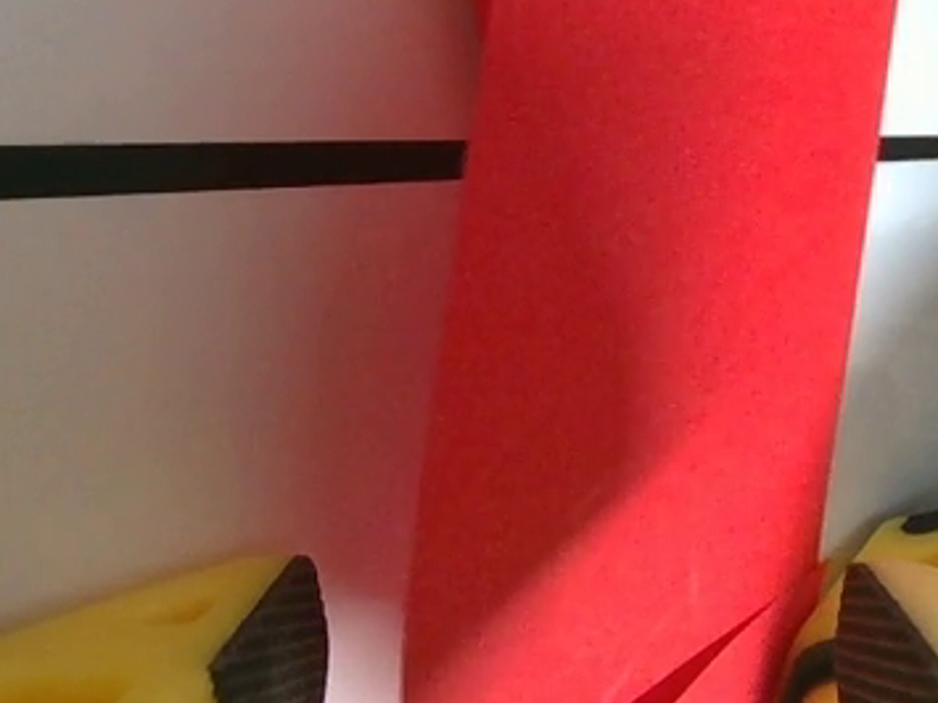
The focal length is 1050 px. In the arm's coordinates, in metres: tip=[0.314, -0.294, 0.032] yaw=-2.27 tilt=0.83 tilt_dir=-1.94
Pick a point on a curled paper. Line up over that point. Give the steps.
Curled paper: at (651, 249)
Where the gripper would land: (522, 573)
Offset right in the picture ~ 0.017 m
Offset up in the picture ~ 0.028 m
Picture right, in the arm's axes = (cos(yaw), sin(yaw)) = (cos(-2.27), sin(-2.27)) = (-0.644, -0.765)
Picture up, in the arm's axes = (-sin(yaw), cos(yaw)) = (0.765, -0.644)
Move = offset right * picture right + offset up * picture up = 0.017 * (-0.644, -0.765) + 0.028 * (0.765, -0.644) = (0.010, -0.031) m
Target = tip + move = (0.314, -0.294) + (0.010, -0.031) = (0.324, -0.325) m
Distance to move = sqrt(0.010**2 + (-0.031)**2) = 0.033 m
Lined up to begin with (within 0.02 m)? 0.033 >= 0.02, so no
